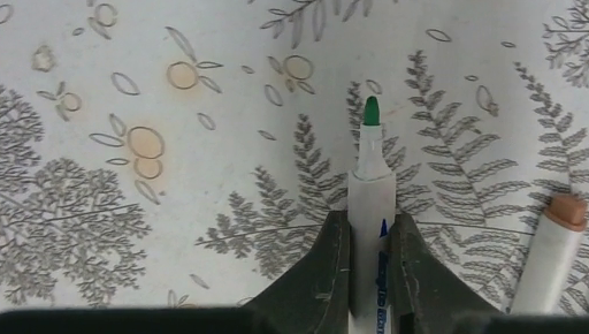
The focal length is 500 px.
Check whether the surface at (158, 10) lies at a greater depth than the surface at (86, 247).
no
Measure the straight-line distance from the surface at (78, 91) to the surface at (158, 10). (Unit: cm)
about 3.5 cm
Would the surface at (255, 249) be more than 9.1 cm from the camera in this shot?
yes
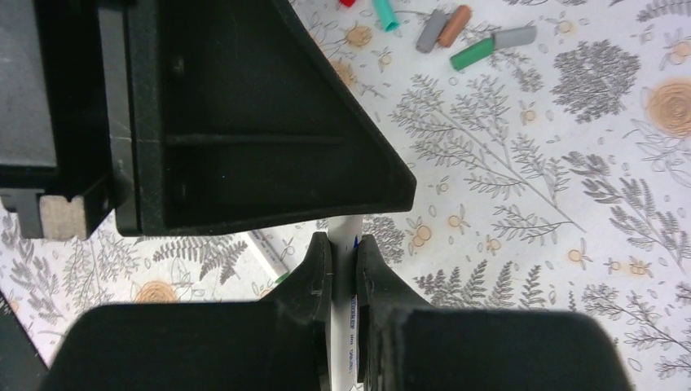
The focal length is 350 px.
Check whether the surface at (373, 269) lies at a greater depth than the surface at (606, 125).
no
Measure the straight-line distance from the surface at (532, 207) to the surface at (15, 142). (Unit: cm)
about 27.6 cm
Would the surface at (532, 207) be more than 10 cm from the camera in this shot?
yes
